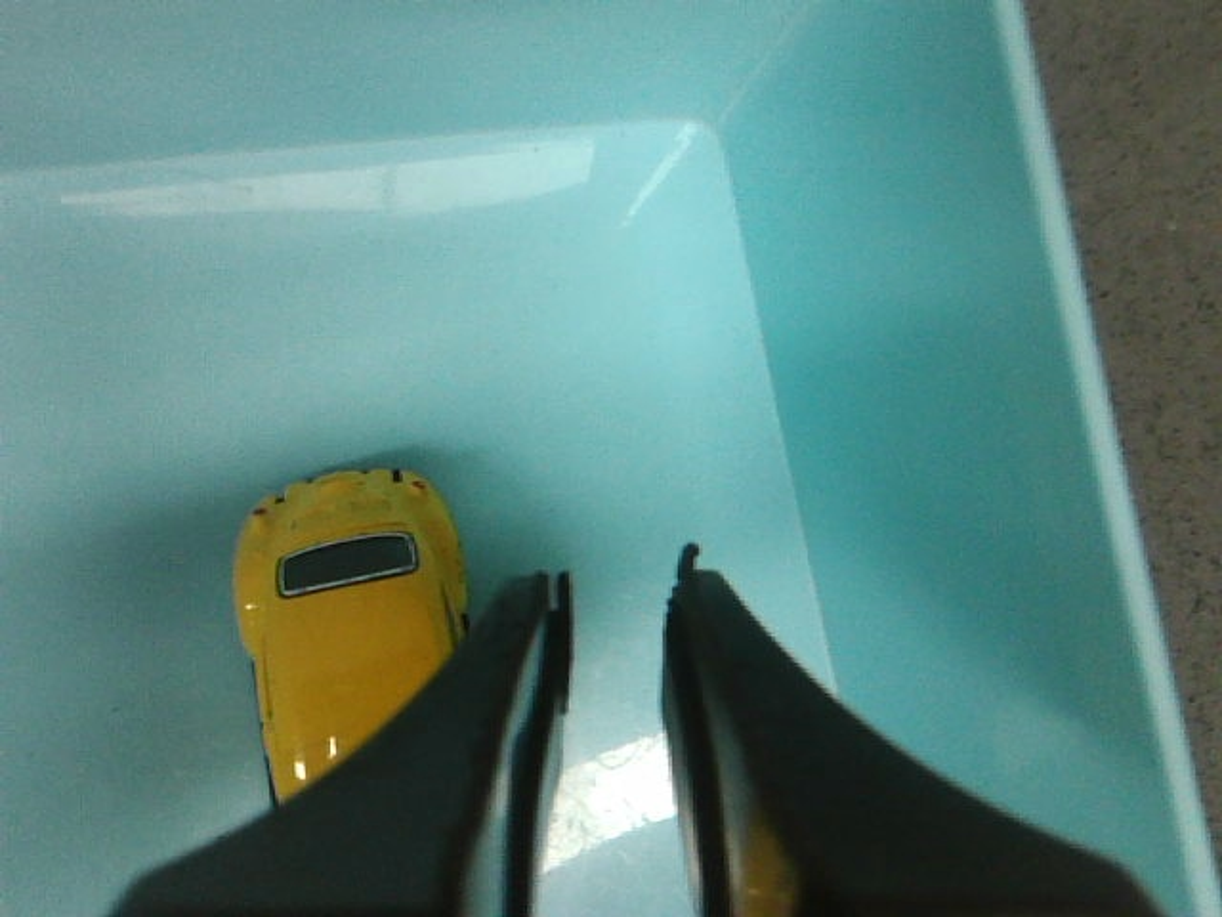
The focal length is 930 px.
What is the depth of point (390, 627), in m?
0.183
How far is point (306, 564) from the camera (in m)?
0.188
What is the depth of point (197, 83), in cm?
19.3
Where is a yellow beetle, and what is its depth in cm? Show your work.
Pixel: (350, 581)
Edges: (247, 649), (464, 603)
Span in the image = sqrt((464 - 247)^2 + (649 - 603)^2) = 222 px
Physical span: about 4.4 cm
Depth = focal length * physical span / span in the image = 930 * 4.4 / 222 = 18.4 cm
